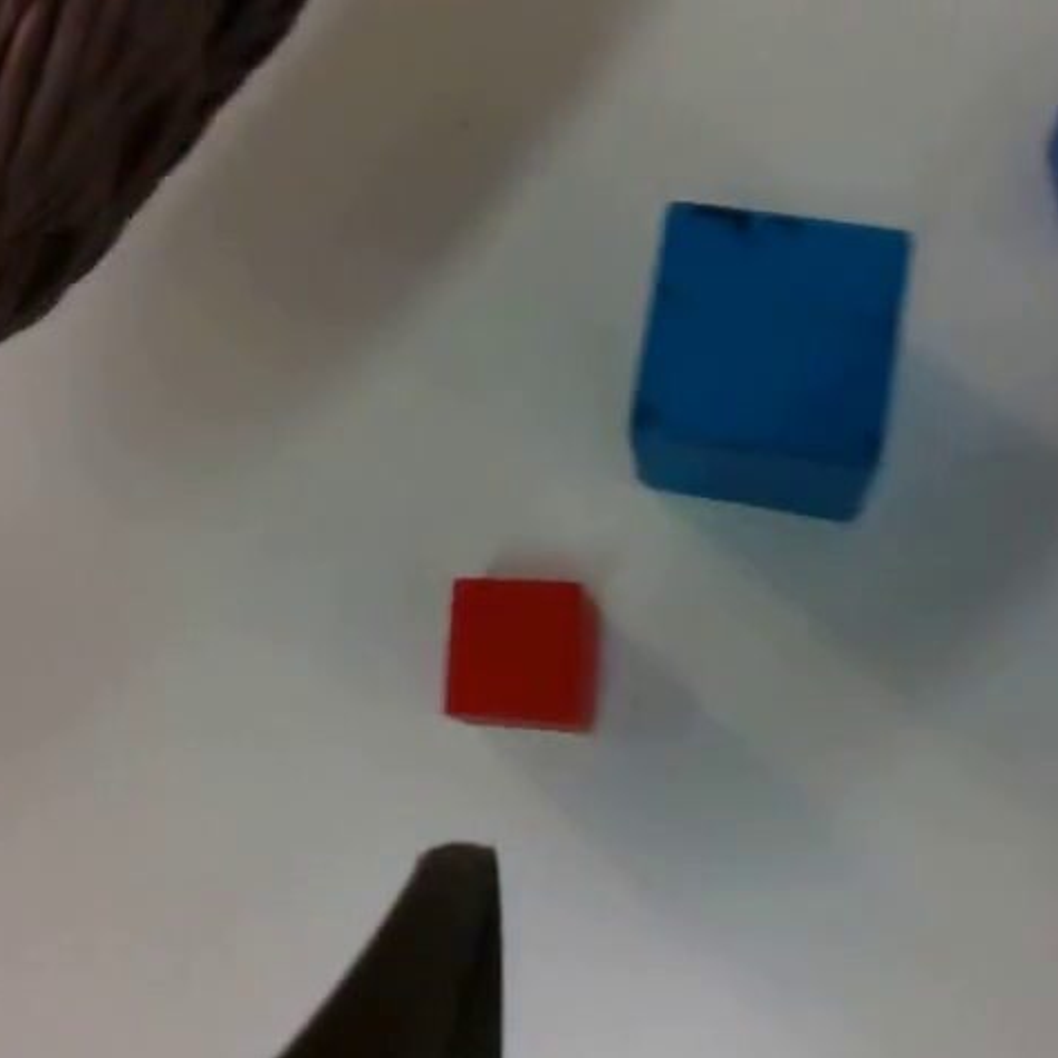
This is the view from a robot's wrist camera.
**Question:** How wide does the big blue cube seen at (771,356) measure? [inches]
**Answer:** ~2.0 inches

**Question:** i need the depth for the small red cube seen at (521,650)
[inches]
**Answer:** ~11.2 inches

**Question:** What distance separates the big blue cube seen at (771,356) from the camera? [inches]
**Answer:** ~10.7 inches

